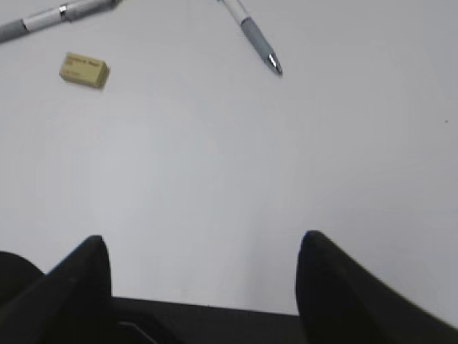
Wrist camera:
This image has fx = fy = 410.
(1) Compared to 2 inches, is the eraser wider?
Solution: no
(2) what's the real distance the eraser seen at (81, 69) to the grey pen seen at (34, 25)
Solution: 2.5 inches
